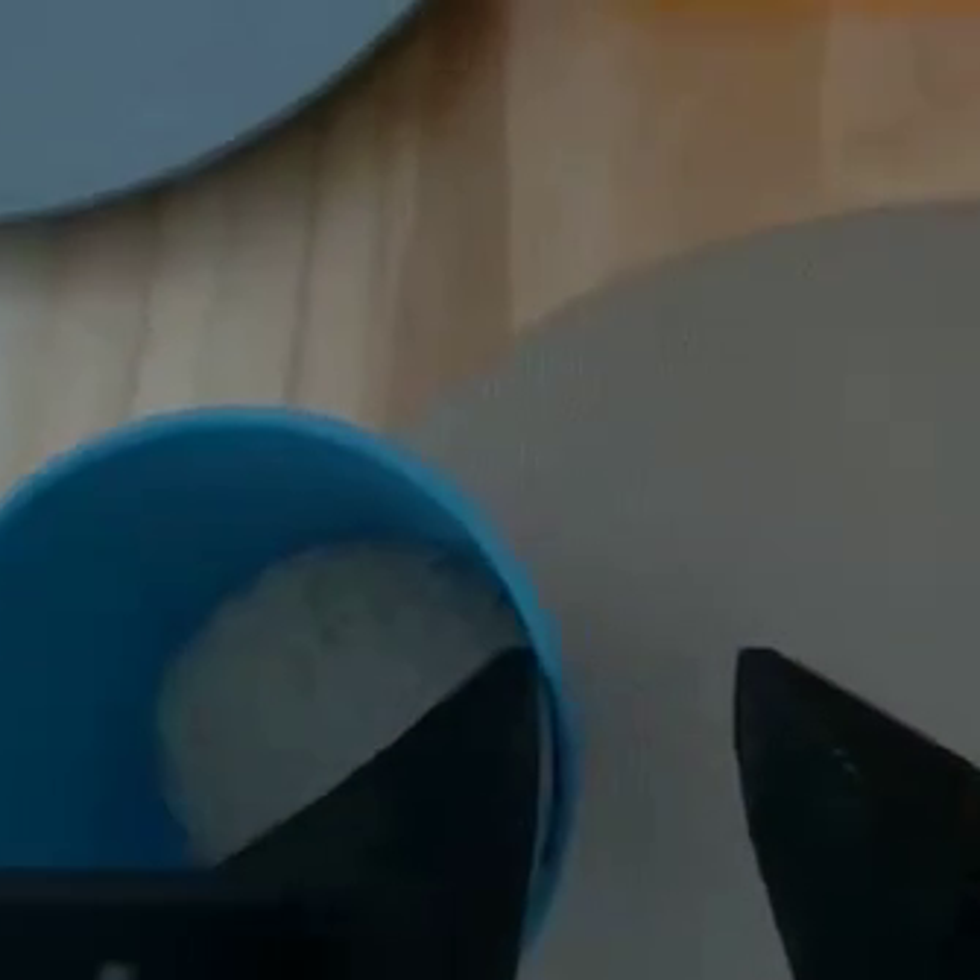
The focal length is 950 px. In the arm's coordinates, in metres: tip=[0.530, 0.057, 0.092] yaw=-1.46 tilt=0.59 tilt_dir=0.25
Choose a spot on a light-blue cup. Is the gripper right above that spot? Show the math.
Light-blue cup: at (141, 528)
Where the gripper would land: (660, 725)
Error right in the image: about -0.072 m
Error up in the image: about 0.025 m
Image right, in the arm's axes = (cos(yaw), sin(yaw)) = (cos(-1.46), sin(-1.46)) = (0.111, -0.994)
Image up, in the arm's axes = (-sin(yaw), cos(yaw)) = (0.994, 0.111)
Move = error right * image right + error up * image up = -0.072 * (0.111, -0.994) + 0.025 * (0.994, 0.111) = (0.017, 0.074) m
New position = tip + move = (0.530, 0.057) + (0.017, 0.074) = (0.547, 0.131) m
Length of the move = sqrt(0.017^2 + 0.074^2) = 0.076 m
Lined up (within 0.02 m)? 0.076 >= 0.02, so no
